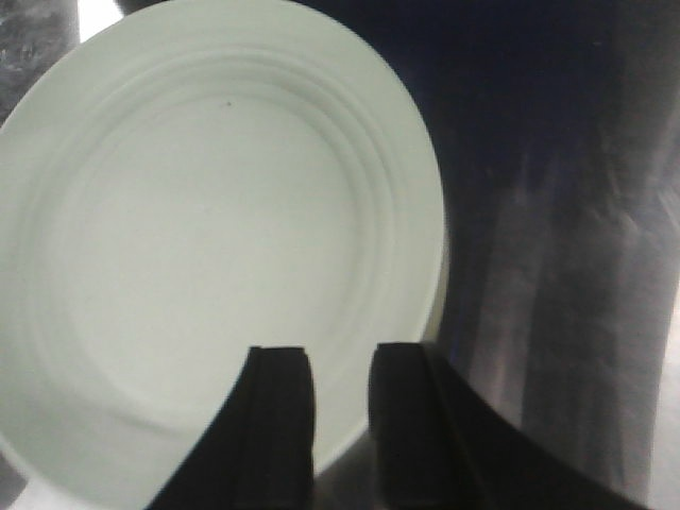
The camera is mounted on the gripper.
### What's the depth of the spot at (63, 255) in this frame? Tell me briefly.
Around 10.1 in.

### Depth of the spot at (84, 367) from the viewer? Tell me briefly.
It's about 9.3 in away.

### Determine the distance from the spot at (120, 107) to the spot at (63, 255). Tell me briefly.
Approximately 3.1 in.

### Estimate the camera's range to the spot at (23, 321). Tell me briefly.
Around 9.6 in.

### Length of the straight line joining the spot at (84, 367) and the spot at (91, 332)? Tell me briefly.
The distance is about 0.6 in.

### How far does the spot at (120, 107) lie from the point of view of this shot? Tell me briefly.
Somewhere near 10.5 in.

